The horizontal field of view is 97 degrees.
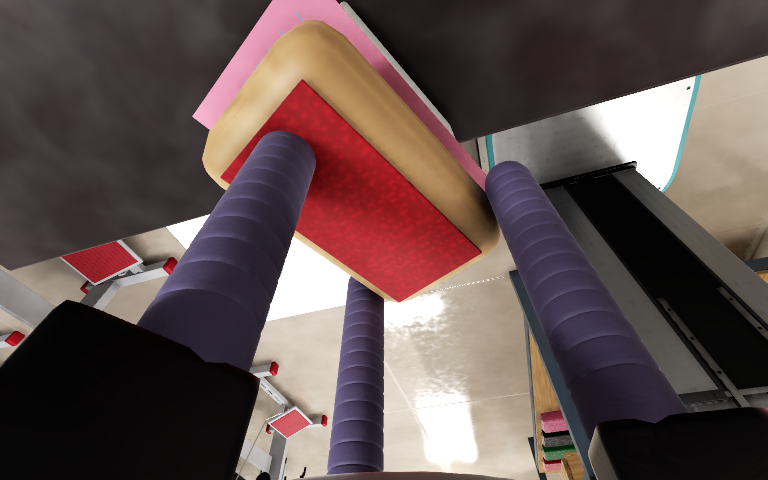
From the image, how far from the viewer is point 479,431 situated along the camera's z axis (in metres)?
2.72

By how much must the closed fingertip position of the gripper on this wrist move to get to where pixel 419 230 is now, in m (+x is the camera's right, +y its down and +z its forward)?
(0.009, 0.014, -0.025)

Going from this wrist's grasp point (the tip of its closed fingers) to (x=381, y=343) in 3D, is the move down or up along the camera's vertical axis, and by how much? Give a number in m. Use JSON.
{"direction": "down", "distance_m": 0.057}

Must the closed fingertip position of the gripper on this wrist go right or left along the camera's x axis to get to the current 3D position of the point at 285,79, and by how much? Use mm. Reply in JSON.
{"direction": "left", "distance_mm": 28}

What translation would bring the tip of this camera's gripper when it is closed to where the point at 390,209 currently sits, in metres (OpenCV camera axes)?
(-0.001, 0.008, -0.030)

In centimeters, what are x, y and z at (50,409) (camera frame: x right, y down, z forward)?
(-3.0, 1.5, 3.1)

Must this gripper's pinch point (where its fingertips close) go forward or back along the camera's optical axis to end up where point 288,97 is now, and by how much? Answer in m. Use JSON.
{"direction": "back", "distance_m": 0.053}

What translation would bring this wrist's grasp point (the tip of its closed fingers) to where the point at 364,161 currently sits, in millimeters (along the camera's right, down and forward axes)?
(-9, -5, -41)

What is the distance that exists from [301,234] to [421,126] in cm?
5.3

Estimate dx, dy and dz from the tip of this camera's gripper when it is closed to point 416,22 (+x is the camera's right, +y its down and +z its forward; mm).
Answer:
(14, -96, 39)

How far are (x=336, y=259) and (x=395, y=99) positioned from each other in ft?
0.19

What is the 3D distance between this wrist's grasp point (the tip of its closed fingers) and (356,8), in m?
0.11

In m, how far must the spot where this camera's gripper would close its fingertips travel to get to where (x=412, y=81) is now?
0.09

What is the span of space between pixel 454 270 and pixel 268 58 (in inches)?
3.62

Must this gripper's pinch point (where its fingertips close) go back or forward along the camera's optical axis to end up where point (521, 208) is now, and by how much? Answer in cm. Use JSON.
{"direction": "back", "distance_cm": 3.8}

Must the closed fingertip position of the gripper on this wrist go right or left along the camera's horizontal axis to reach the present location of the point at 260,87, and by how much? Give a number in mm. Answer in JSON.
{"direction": "left", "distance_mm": 36}

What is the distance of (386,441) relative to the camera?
2853mm

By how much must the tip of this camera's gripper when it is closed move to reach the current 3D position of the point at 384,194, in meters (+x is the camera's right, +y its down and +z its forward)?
(-0.003, 0.003, -0.034)

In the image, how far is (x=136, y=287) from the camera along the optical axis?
1638 mm

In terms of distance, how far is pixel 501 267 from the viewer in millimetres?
1554
